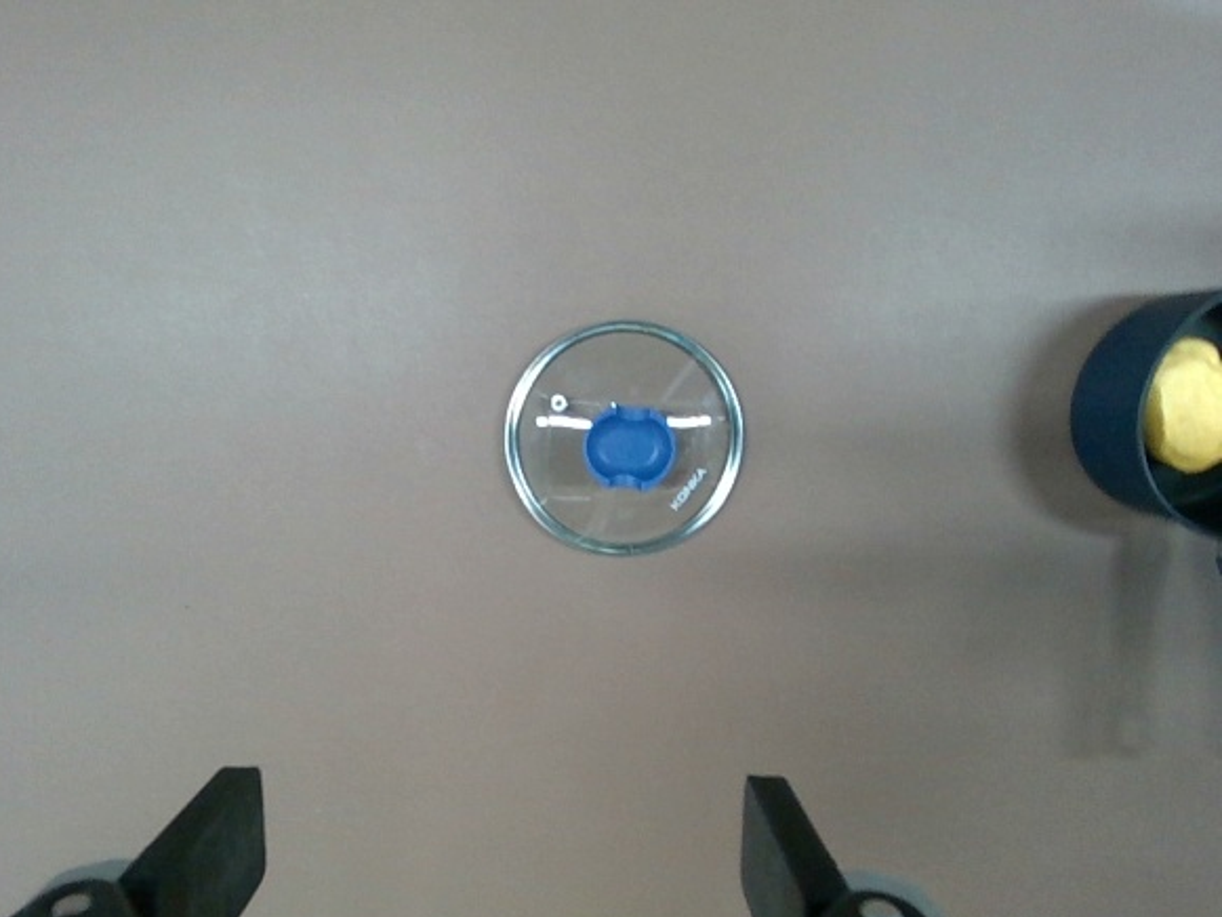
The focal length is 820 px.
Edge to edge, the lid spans 17 centimeters.
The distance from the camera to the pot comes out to 54 centimeters.
